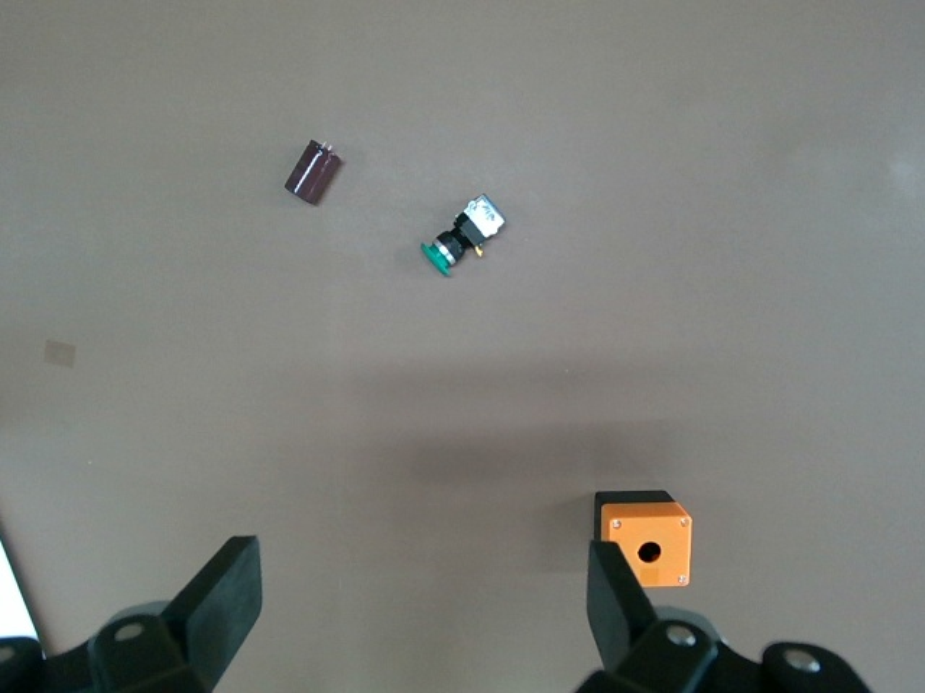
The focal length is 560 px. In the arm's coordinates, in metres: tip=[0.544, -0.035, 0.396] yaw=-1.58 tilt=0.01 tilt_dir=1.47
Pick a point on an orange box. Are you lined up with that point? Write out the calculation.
Orange box: pixel (651, 526)
Where the gripper would land: (455, 362)
Gap right in the image ≈ 0.181 m
Gap up in the image ≈ -0.148 m
Image right, in the arm's axes = (cos(yaw), sin(yaw)) = (cos(-1.58), sin(-1.58)) = (-0.009, -1.000)
Image up, in the arm's axes = (-sin(yaw), cos(yaw)) = (1.000, -0.009)
Move = gap right × image right + gap up × image up = 0.181 × (-0.009, -1.000) + (-0.148) × (1.000, -0.009) = (-0.150, -0.180) m
Goal = tip + move = (0.544, -0.035) + (-0.150, -0.180) = (0.394, -0.215) m
Length of the move = √((-0.150)² + (-0.180)²) = 0.234 m
Lined up (within 0.02 m)? 0.234 ≥ 0.02, so no
